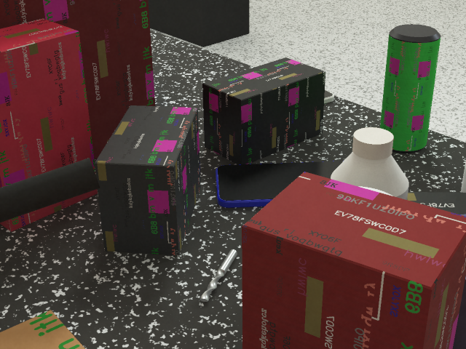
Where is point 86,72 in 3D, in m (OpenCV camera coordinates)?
(-0.153, -0.106, 0.741)

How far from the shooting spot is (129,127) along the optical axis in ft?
2.129

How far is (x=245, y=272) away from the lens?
37.9cm

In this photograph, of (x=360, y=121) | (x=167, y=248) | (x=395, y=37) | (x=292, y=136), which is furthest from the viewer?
(x=360, y=121)

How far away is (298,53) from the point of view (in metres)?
3.473

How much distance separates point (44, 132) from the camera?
0.650 meters

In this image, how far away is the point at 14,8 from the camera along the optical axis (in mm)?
660

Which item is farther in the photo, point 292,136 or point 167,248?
point 292,136

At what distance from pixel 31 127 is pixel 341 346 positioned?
1.265 ft

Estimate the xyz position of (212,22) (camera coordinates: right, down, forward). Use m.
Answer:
(-0.100, -0.758, 3.552)

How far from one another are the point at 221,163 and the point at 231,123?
0.049m

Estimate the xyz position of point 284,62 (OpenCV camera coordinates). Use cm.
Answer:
(6.0, -13.1, 83.0)

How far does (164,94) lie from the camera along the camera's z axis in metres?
0.954

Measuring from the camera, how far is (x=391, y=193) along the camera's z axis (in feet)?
1.757

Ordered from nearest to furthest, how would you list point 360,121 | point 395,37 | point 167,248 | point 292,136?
point 167,248 < point 395,37 < point 292,136 < point 360,121

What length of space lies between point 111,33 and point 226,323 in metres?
0.352

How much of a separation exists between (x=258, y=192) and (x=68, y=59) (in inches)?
8.72

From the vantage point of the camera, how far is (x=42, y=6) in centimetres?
68.0

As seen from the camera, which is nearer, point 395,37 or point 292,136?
point 395,37

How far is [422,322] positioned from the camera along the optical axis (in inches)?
12.98

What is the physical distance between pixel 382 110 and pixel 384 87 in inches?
1.05

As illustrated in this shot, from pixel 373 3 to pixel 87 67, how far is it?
12.285 feet

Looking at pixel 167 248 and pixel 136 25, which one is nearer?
pixel 167 248
